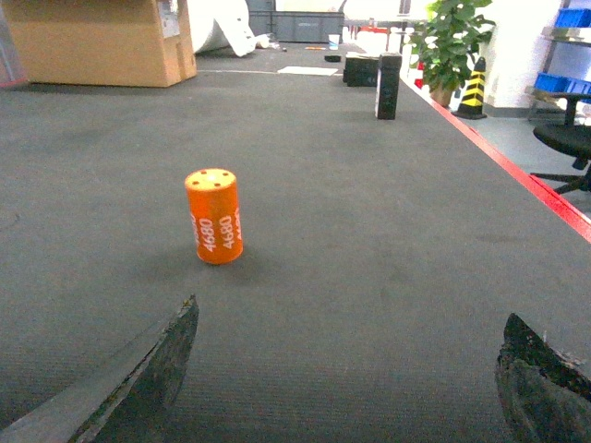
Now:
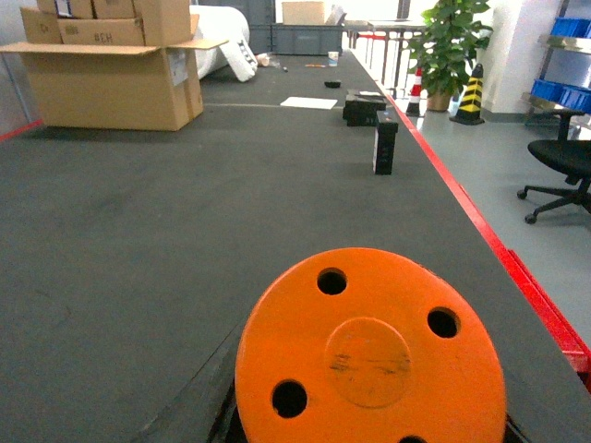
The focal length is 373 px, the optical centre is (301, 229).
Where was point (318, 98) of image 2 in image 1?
[317, 67]
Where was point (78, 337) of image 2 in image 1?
[23, 238]
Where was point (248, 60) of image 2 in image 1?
[247, 36]
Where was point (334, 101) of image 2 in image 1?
[334, 70]
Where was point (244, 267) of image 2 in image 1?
hidden
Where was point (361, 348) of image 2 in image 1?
out of view
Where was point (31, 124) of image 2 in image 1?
[14, 81]
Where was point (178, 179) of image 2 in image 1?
[163, 120]
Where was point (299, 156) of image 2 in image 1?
[295, 106]
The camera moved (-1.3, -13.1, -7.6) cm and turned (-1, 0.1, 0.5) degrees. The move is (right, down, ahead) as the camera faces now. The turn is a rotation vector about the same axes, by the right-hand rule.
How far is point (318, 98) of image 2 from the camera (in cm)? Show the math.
Same point in image 1: (317, 67)
Lens distortion: small
Corrected for the turn = (317, 67) rotated by (1, -0.1, -0.5) degrees = (315, 59)
Parallax in y = 59 - 98 = -39 px
Pixels from centre = 59 - 229 = -170 px
Depth = (focal length · move down - pixels from centre · move ahead) / parallax = (373 · (-13.1) - (-170) · (-7.6)) / (-39) = (-4886.3 - 1292) / (-39) = -6178.3 / (-39) = 158.4 cm
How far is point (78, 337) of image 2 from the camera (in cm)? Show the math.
Same point in image 1: (23, 238)
Lens distortion: small
Corrected for the turn = (23, 238) rotated by (1, -0.1, -0.5) degrees = (22, 234)
Parallax in y = 234 - 337 = -103 px
Pixels from centre = 234 - 229 = 5 px
Depth = (focal length · move down - pixels from centre · move ahead) / parallax = (373 · (-13.1) - 5 · (-7.6)) / (-103) = (-4886.3 - (-38)) / (-103) = -4848.3 / (-103) = 47.1 cm
